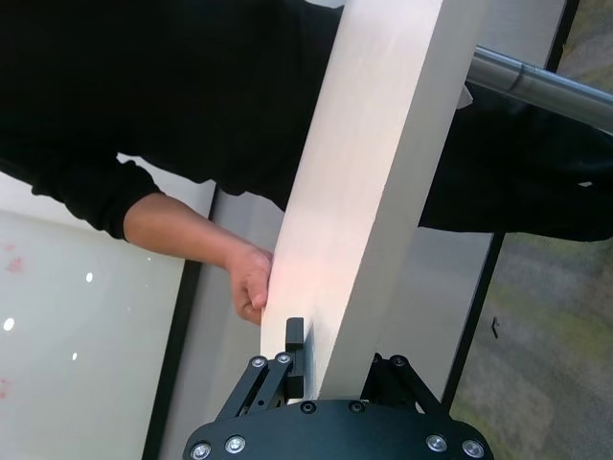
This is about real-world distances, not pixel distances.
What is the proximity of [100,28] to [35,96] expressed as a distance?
0.124m

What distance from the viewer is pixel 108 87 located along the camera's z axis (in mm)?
500

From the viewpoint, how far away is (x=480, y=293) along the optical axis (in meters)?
1.336

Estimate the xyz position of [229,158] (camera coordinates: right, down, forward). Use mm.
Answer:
(-118, -122, 611)

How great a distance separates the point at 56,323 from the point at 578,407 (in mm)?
1490

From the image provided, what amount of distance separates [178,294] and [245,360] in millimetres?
322

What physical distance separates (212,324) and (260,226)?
1.205 ft

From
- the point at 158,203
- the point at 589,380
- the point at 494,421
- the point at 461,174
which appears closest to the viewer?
the point at 158,203

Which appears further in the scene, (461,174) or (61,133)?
(461,174)

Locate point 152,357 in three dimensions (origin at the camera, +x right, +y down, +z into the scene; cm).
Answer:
(-50.0, 41.5, 125.2)

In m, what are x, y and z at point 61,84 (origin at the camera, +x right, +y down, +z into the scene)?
(-0.311, -0.193, 0.482)

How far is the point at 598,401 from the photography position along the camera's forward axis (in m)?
0.849

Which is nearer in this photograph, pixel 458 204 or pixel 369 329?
pixel 369 329

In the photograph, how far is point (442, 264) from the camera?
1.331m

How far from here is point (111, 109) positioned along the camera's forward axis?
1.710 ft

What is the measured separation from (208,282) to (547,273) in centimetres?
103.4

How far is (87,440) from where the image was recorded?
1.265 m

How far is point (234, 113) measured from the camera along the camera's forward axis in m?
0.568

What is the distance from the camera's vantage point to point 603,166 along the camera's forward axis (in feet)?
2.365

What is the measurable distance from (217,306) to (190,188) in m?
0.398

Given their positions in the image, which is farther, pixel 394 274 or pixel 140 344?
pixel 140 344

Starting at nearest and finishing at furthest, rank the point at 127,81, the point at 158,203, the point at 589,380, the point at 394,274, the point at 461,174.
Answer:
1. the point at 394,274
2. the point at 127,81
3. the point at 158,203
4. the point at 461,174
5. the point at 589,380

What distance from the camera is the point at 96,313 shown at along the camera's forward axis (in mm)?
1212
